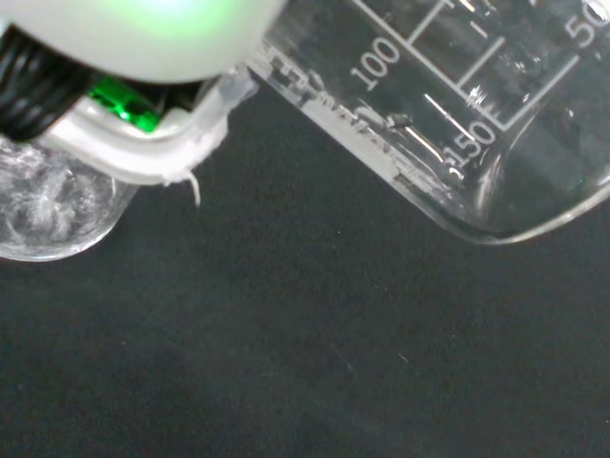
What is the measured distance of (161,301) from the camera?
0.719 feet

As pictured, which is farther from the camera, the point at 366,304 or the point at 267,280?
the point at 366,304

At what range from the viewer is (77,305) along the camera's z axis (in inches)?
7.91

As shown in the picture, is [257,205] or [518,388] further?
[518,388]

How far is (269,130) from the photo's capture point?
29.4 cm

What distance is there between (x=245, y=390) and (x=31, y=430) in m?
0.075

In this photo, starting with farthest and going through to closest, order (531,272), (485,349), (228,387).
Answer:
(531,272), (485,349), (228,387)

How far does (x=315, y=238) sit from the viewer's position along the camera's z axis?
279mm

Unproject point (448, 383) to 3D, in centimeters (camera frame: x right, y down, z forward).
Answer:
(6.8, 7.5, 28.5)

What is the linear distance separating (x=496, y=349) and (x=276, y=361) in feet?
0.462

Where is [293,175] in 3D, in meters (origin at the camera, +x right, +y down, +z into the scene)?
(-0.007, -0.027, 0.290)

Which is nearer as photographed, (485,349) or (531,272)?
(485,349)

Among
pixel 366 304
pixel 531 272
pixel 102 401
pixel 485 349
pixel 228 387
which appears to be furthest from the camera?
pixel 531 272

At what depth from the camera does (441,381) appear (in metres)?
0.283

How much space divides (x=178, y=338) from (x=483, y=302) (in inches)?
7.29

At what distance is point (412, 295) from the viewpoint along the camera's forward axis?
0.299 meters

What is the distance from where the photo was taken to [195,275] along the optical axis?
0.233m

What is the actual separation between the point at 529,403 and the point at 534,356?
0.101 feet

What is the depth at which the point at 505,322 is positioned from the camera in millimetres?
332

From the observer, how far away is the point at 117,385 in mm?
197

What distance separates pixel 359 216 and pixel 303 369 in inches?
3.74

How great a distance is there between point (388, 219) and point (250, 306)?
4.24 inches

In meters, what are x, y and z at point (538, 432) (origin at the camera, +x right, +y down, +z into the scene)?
(0.119, 0.105, 0.305)
